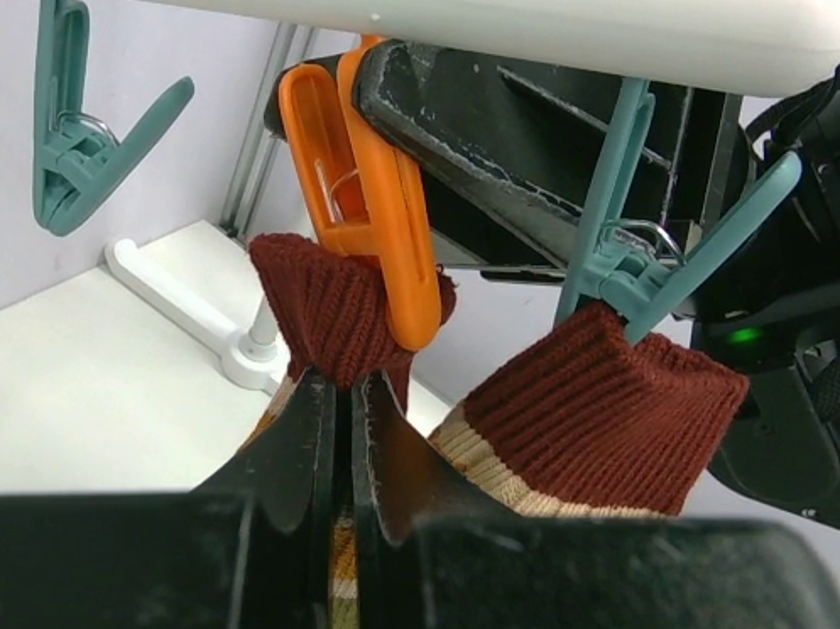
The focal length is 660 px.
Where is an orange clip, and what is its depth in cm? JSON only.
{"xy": [359, 175], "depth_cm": 11.8}
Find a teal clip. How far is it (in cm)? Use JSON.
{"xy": [81, 163], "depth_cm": 13.0}
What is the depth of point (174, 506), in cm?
3.4
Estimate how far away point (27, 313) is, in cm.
58.2
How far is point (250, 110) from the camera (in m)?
0.71
